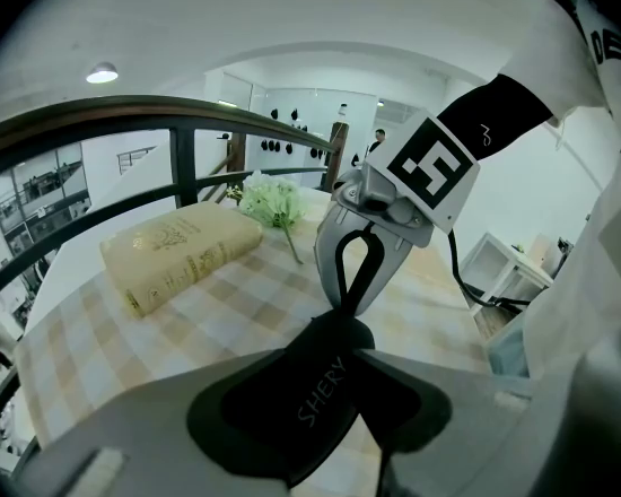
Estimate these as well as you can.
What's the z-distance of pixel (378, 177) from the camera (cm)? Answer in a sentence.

The z-distance from the camera to pixel (378, 177) is 12.2 cm.

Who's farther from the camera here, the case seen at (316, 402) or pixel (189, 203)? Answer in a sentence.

Of the case seen at (316, 402) and pixel (189, 203), the more distant from the viewpoint is pixel (189, 203).

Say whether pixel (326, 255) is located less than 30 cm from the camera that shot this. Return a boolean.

True

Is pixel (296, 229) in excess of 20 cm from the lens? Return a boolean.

True

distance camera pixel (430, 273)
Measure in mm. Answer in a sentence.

Pixel (430, 273) is at a depth of 321 mm.

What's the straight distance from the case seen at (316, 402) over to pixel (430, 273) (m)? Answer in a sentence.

The real-world distance between the case seen at (316, 402) and pixel (430, 273) is approximately 0.358 m.

